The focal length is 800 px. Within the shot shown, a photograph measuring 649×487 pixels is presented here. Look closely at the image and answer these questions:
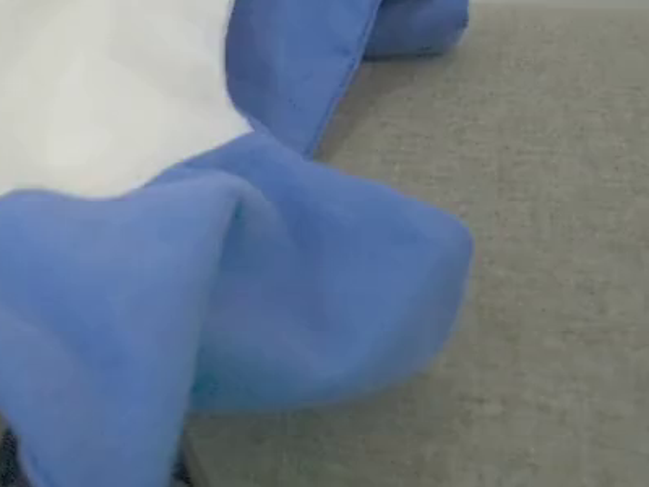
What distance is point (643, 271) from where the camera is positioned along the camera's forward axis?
223 millimetres

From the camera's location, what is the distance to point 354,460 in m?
0.174

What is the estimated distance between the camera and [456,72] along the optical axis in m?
0.289

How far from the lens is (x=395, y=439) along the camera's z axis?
17.9 cm

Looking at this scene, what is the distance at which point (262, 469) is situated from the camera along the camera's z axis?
0.554 feet
